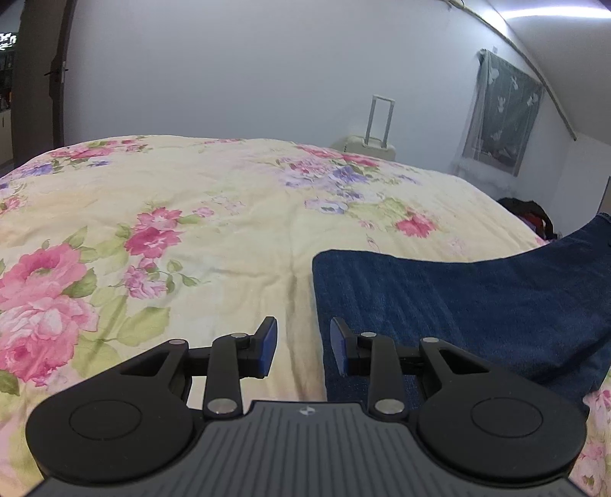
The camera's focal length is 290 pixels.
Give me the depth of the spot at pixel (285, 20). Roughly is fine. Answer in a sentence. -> Seen from the camera, the spot at pixel (285, 20) lies at a depth of 144 centimeters.
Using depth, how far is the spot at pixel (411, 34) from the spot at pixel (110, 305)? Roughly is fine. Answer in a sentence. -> The estimated distance from the spot at pixel (110, 305) to the spot at pixel (411, 34) is 233 centimeters.
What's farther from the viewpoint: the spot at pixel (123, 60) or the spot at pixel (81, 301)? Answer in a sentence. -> Between the spot at pixel (123, 60) and the spot at pixel (81, 301), the one lying at greater depth is the spot at pixel (123, 60).
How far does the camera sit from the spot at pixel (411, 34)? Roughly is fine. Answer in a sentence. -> The camera is separated from the spot at pixel (411, 34) by 153 centimeters.
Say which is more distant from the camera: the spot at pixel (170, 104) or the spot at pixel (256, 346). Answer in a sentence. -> Between the spot at pixel (170, 104) and the spot at pixel (256, 346), the more distant from the lens is the spot at pixel (170, 104).
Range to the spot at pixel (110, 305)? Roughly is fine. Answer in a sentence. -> The spot at pixel (110, 305) sits 22 centimeters from the camera.
